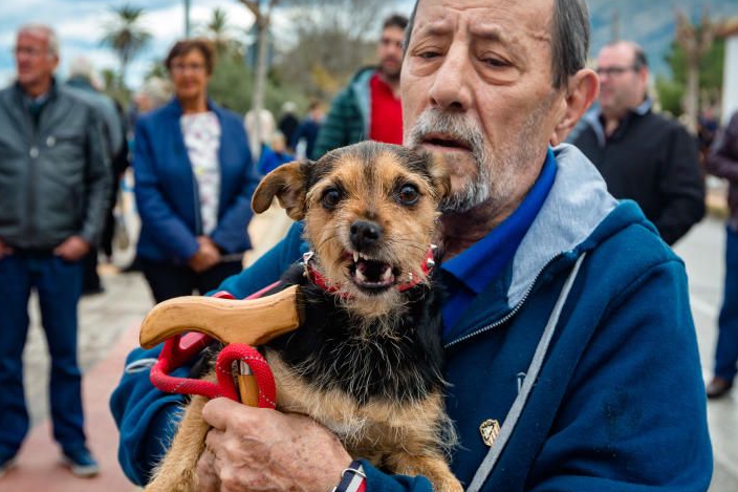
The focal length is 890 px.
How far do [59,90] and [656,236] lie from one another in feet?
14.7

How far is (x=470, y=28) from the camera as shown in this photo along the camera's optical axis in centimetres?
211

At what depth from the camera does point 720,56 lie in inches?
2341

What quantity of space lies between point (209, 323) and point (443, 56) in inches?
35.2

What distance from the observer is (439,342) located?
1.93 meters

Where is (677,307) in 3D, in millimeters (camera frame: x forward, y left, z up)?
(1865, -652, -130)

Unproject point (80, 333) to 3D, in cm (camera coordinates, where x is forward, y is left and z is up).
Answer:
(881, 282, -85)

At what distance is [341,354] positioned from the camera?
1.91 m

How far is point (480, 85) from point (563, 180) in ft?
0.98

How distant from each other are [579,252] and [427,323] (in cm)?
36

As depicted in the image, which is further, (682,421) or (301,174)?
(301,174)

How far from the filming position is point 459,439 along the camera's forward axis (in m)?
1.91

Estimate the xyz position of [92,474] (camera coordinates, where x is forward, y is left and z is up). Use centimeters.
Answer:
(539, 165, -137)

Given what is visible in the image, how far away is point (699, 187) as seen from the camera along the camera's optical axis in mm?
5967

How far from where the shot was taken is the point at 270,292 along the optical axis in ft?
6.80

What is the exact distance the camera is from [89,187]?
5623mm

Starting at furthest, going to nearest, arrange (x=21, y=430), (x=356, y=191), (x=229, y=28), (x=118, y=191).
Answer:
(x=229, y=28) > (x=118, y=191) > (x=21, y=430) > (x=356, y=191)

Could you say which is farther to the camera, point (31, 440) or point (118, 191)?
point (118, 191)

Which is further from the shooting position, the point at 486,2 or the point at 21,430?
the point at 21,430

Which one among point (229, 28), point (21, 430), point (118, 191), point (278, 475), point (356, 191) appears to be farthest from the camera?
point (229, 28)

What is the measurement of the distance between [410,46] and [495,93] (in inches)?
11.8

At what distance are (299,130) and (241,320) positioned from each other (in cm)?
1603

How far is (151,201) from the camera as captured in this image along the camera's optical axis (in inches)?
221
